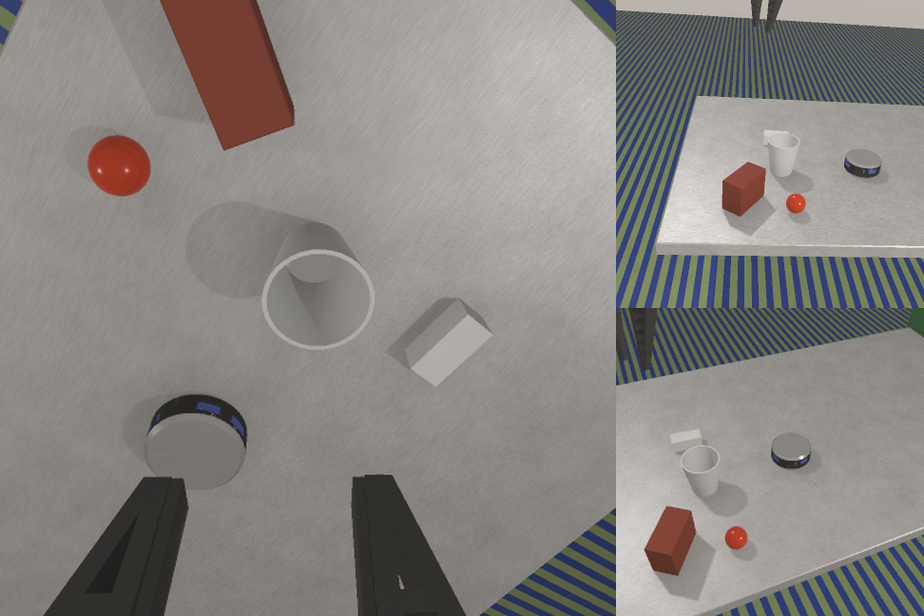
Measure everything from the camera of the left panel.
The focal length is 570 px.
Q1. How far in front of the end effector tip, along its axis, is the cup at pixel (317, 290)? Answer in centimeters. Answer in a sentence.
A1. In the pointing direction, the distance still to close between the jaws and the cup at pixel (317, 290) is 31 centimeters.

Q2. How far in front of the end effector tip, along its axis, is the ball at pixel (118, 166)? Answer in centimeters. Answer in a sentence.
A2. In the pointing direction, the distance still to close between the jaws and the ball at pixel (118, 166) is 29 centimeters.

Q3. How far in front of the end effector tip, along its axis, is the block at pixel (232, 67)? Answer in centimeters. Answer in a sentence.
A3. In the pointing direction, the distance still to close between the jaws and the block at pixel (232, 67) is 27 centimeters.

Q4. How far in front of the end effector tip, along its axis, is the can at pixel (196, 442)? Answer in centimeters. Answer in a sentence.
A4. In the pointing direction, the distance still to close between the jaws and the can at pixel (196, 442) is 28 centimeters.

